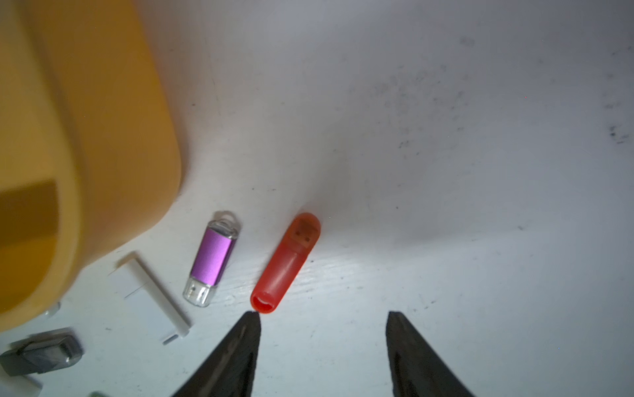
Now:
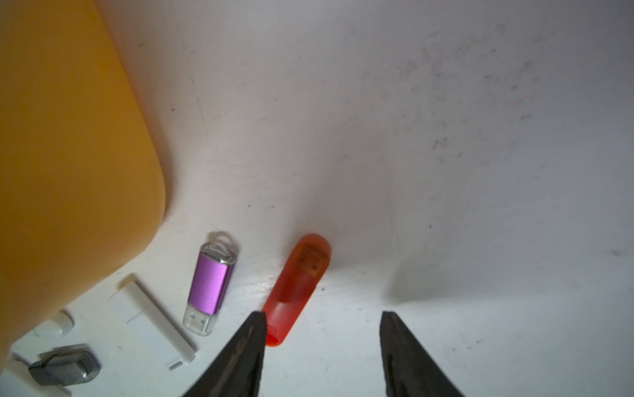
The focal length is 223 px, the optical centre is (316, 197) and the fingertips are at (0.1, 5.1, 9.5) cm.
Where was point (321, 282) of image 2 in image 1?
[312, 253]
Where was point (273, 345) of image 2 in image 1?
[267, 312]
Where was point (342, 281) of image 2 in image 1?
[328, 253]
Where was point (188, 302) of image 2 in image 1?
[190, 275]
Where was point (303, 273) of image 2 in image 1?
[298, 244]
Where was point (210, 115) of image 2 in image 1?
[226, 112]
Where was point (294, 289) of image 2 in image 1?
[289, 260]
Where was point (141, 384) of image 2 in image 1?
[126, 367]
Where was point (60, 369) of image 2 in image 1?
[40, 355]
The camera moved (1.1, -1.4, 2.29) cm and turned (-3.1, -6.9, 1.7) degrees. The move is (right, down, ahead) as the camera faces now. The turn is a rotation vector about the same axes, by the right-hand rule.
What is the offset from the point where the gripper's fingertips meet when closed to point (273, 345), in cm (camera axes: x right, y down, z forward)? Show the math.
Match in image 1: (267, 312)
Lens distortion: small
Corrected for the turn = (267, 312) rotated by (3.1, 6.9, -1.7) degrees = (299, 296)
Parallax in y = 296 − 345 = -49 px
Pixels from centre = 296 − 197 = 99 px
Depth = (focal length × move down − pixels from centre × move ahead) / parallax = (223 × (-1.4) − 99 × 2.29) / (-49) = (-312.2 − 226.71) / (-49) = -538.91 / (-49) = 11.0 cm
Right of the camera ≈ -2.1 cm
Down from the camera ≈ 6.8 cm
From the fingertips = (right, down, depth) − fingertips = (-2.1, 6.8, 11.0) − (0.1, 5.1, 9.5) = (-2.2, 1.7, 1.5) cm
Between the fingers? no
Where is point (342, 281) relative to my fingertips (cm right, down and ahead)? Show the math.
Match in image 1: (328, 253)
Lens distortion: small
Corrected for the turn = (328, 253) rotated by (3.1, 6.9, -1.7) degrees = (356, 240)
Parallax in y = 240 − 281 = -41 px
Pixels from centre = 240 − 197 = 43 px
Depth = (focal length × move down − pixels from centre × move ahead) / parallax = (223 × (-1.4) − 43 × 2.29) / (-41) = (-312.2 − 98.47) / (-41) = -410.67 / (-41) = 10.0 cm
Right of the camera ≈ 1.2 cm
Down from the camera ≈ 3.5 cm
From the fingertips = (right, down, depth) − fingertips = (1.2, 3.5, 10.0) − (0.1, 5.1, 9.5) = (1.1, -1.6, 0.5) cm
Between the fingers? maybe
